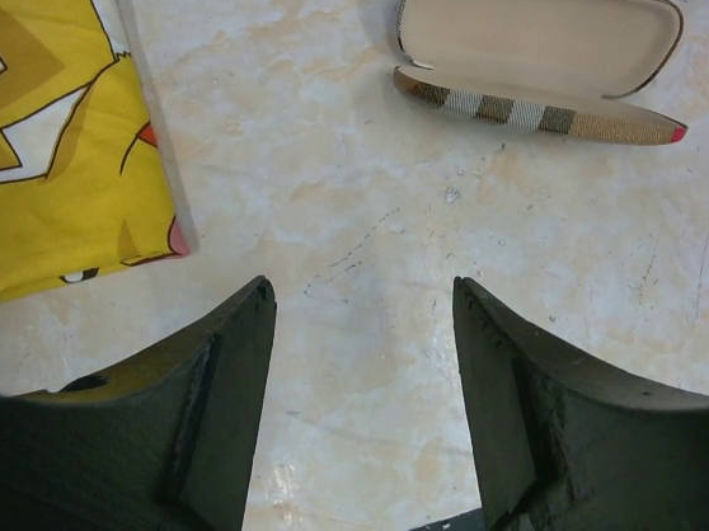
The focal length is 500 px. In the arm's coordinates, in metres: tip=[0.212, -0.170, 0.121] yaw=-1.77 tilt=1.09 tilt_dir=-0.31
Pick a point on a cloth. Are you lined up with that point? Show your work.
Cloth: pixel (59, 200)
Where the gripper would land if it went straight down: (321, 307)
Error right in the picture ≈ -0.119 m
Error up in the picture ≈ 0.043 m
Picture right, in the arm's axes = (cos(yaw), sin(yaw)) = (cos(-1.77), sin(-1.77)) = (-0.198, -0.980)
Picture up, in the arm's axes = (-sin(yaw), cos(yaw)) = (0.980, -0.198)
Move = error right × picture right + error up × picture up = -0.119 × (-0.198, -0.980) + 0.043 × (0.980, -0.198) = (0.066, 0.108) m
New position = tip + move = (0.212, -0.170) + (0.066, 0.108) = (0.278, -0.062) m
Distance to move = √(0.066² + 0.108²) = 0.127 m
Lined up (within 0.02 m)? 0.127 ≥ 0.02, so no
